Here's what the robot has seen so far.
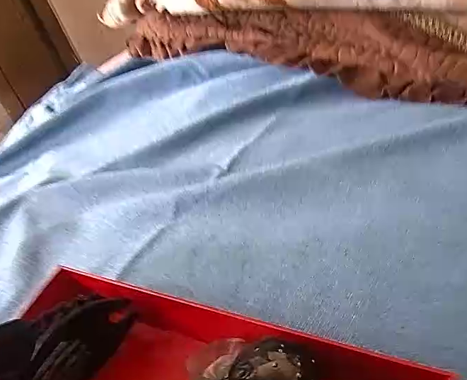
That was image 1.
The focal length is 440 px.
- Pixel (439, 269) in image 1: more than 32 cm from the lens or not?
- No
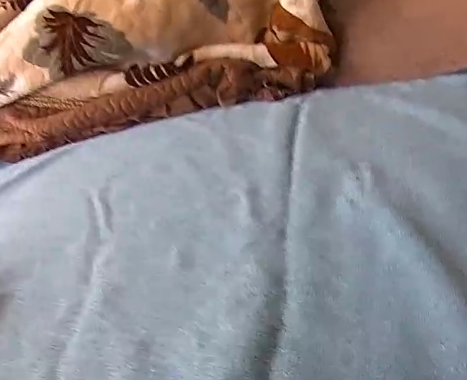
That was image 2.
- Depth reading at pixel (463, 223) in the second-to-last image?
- Somewhere near 23.2 cm.
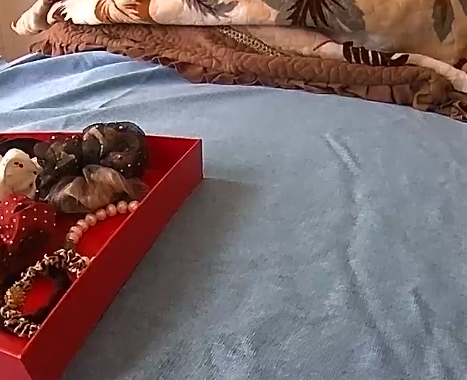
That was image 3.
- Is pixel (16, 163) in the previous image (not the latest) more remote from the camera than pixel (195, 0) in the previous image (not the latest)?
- Yes
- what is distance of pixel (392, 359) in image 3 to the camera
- Around 20.1 cm.
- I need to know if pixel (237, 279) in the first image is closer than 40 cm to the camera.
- Yes
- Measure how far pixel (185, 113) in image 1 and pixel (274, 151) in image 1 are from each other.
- ~13.1 cm
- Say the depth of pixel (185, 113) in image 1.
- The camera is 43.8 cm from pixel (185, 113) in image 1.
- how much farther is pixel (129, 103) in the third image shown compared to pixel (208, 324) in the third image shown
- 33.4 cm more distance.
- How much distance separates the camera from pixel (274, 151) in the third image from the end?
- I'd say 34.8 cm.
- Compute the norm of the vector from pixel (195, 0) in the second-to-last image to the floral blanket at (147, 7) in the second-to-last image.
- Estimated: 5.3 cm.
